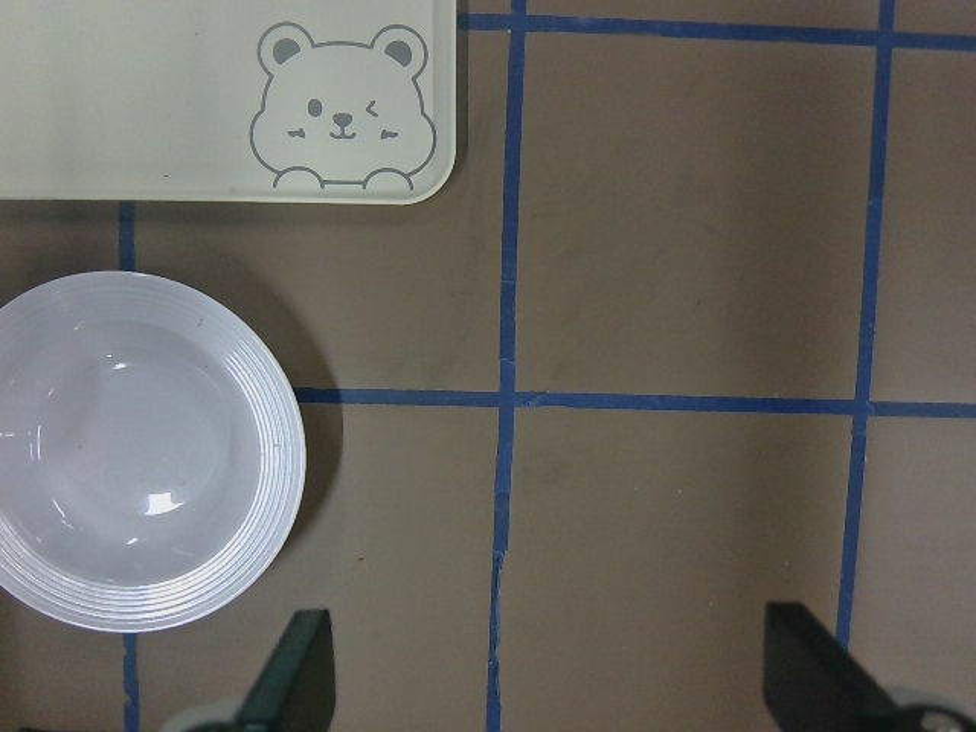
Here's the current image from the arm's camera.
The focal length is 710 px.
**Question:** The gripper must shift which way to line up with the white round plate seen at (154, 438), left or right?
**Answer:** Left.

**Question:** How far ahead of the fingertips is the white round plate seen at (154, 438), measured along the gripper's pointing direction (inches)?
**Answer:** About 11.7 inches.

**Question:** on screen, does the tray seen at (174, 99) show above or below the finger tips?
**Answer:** Above.

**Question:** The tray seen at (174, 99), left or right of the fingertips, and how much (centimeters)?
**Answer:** Left: 21.0 centimeters.

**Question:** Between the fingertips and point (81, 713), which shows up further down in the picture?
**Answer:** Point (81, 713).

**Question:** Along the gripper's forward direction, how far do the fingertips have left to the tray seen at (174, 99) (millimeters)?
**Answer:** About 303 millimeters.

